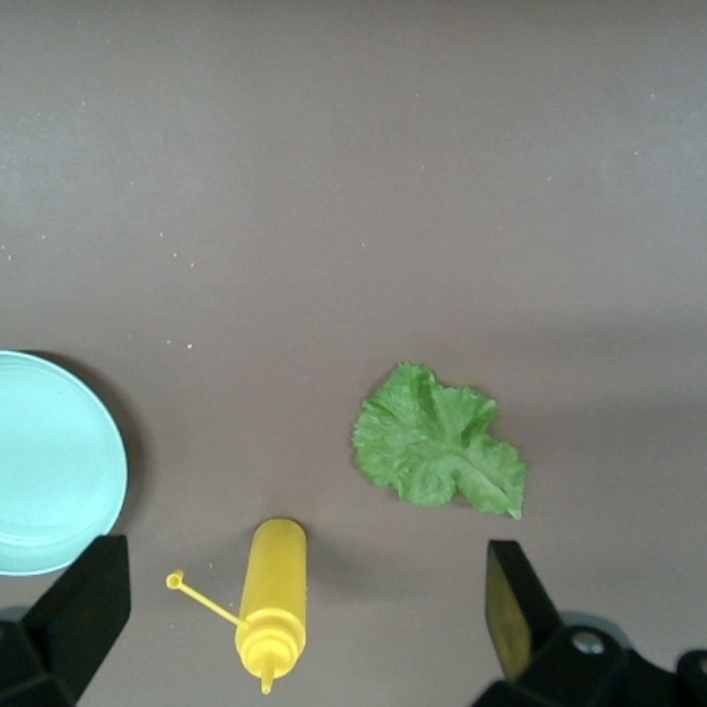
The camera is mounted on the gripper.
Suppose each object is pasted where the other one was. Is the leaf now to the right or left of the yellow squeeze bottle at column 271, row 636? left
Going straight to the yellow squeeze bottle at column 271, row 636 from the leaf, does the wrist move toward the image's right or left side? left
